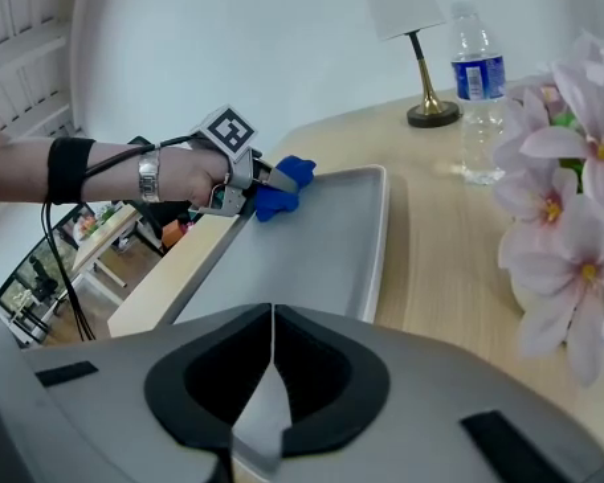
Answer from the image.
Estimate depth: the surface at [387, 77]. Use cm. 54.4 centimeters
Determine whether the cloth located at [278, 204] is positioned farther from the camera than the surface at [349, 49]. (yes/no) No
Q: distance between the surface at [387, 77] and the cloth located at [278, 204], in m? 0.656 meters
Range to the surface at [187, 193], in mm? 233 millimeters
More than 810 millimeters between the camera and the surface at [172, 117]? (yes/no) Yes
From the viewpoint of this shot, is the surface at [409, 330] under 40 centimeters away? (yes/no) Yes
